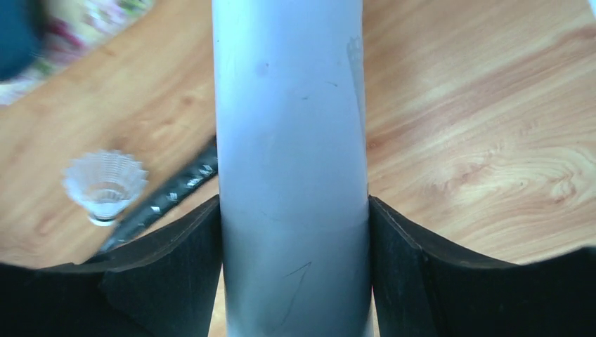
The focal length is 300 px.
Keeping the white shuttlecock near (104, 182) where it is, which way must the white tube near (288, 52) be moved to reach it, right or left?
left
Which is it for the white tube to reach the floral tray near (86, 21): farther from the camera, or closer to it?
farther
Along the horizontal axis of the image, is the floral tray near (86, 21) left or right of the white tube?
left
